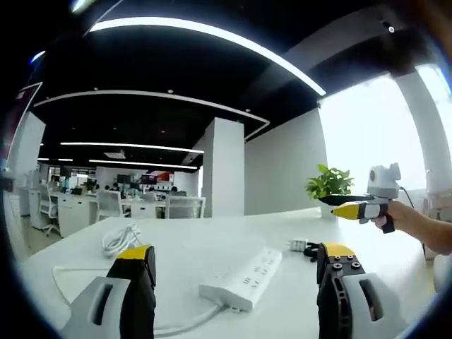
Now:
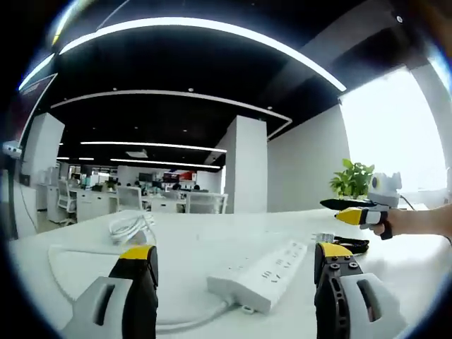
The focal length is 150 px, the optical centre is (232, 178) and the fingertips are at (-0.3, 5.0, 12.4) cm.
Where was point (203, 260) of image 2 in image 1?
[191, 269]
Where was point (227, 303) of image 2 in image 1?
[218, 305]
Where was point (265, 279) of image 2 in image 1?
[246, 284]
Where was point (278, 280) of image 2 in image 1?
[257, 285]
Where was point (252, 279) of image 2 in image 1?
[235, 285]
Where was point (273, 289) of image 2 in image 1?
[253, 293]
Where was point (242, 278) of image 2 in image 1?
[227, 284]
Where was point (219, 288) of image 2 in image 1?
[209, 294]
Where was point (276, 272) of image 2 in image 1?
[255, 278]
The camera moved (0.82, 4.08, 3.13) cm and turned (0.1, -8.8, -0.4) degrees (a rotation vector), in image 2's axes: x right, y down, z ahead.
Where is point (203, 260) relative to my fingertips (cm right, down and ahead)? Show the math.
In image 1: (191, 269)
Lens distortion: too large to triangulate
Depth by eye ~ 25.6 cm
Right of the camera ~ -5.8 cm
Down from the camera ~ 16.0 cm
Offset = (right, down, depth) - fingertips = (-5.8, 16.0, 25.6) - (-0.3, 5.0, 12.4) = (-5.5, 11.0, 13.2) cm
Between the fingers? no
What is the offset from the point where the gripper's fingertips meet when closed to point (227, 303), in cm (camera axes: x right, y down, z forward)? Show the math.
In image 1: (218, 305)
Lens distortion: too large to triangulate
Depth by eye ~ 13.1 cm
Right of the camera ~ -0.6 cm
Down from the camera ~ 14.7 cm
Offset = (right, down, depth) - fingertips = (-0.6, 14.7, 13.1) - (-0.3, 5.0, 12.4) = (-0.3, 9.7, 0.7) cm
Between the fingers? no
